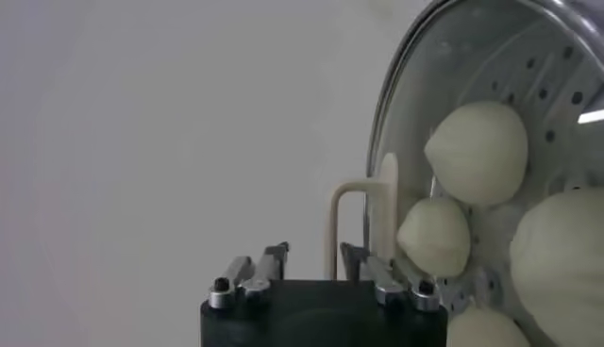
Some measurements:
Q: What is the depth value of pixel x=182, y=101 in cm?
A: 50.0 centimetres from the camera.
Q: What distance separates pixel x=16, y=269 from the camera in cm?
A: 50.9 centimetres.
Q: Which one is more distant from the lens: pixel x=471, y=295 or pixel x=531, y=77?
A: Pixel x=471, y=295, by depth.
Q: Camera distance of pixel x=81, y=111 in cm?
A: Approximately 50.7 centimetres.
